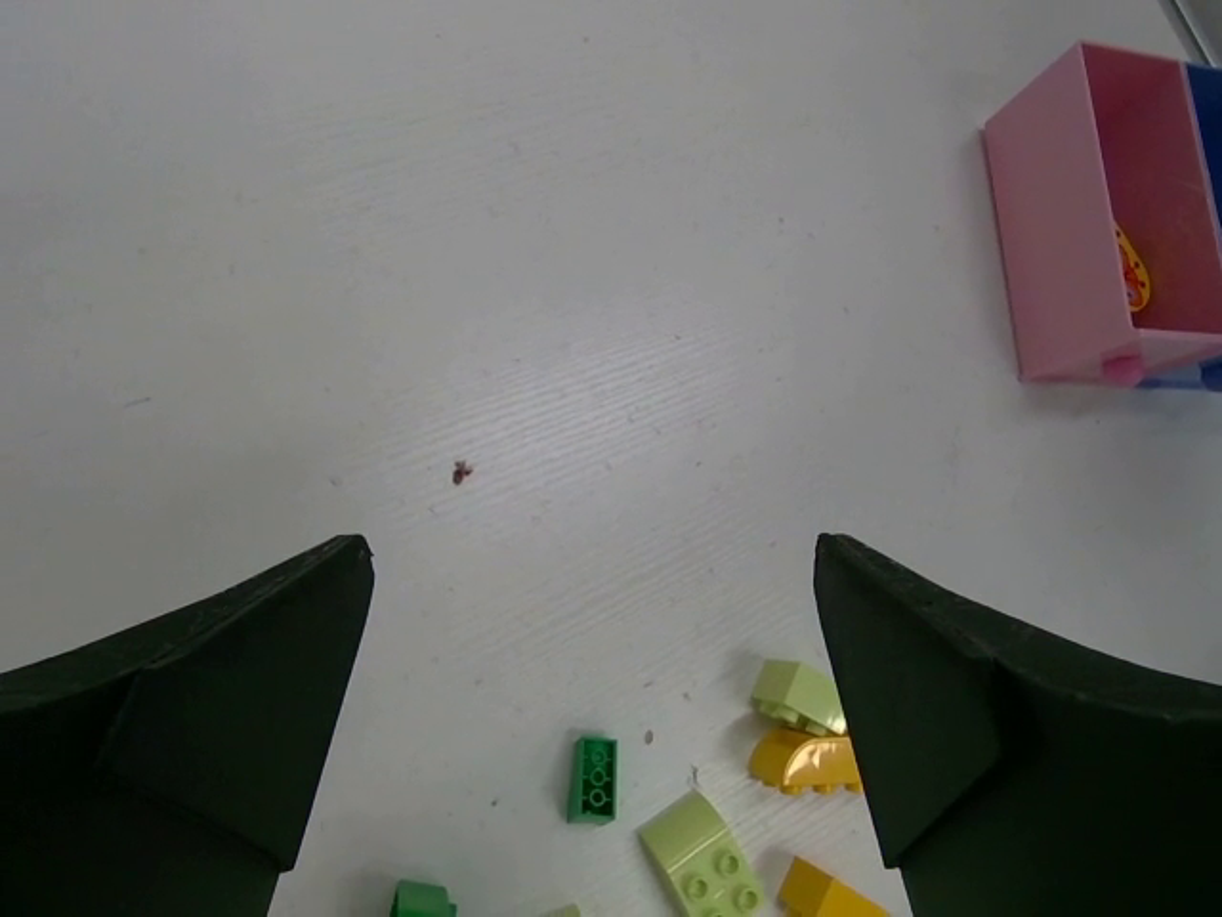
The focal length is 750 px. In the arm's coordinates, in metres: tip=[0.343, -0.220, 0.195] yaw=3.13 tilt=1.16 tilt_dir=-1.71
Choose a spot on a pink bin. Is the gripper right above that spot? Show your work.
Pink bin: at (1093, 151)
Spot straight below the gripper: (488, 610)
Gap right in the image ≈ 0.289 m
Gap up in the image ≈ 0.228 m
Image right, in the arm's axes = (cos(yaw), sin(yaw)) = (cos(3.13), sin(3.13)) = (-1.000, 0.012)
Image up, in the arm's axes = (-sin(yaw), cos(yaw)) = (-0.012, -1.000)
Move = gap right · image right + gap up · image up = 0.289 · (-1.000, 0.012) + 0.228 · (-0.012, -1.000) = (-0.292, -0.225) m
Target = tip + move = (0.343, -0.220) + (-0.292, -0.225) = (0.051, -0.445) m
Length of the move = √((-0.292)² + (-0.225)²) = 0.369 m
Lined up (within 0.02 m)? 0.369 ≥ 0.02, so no
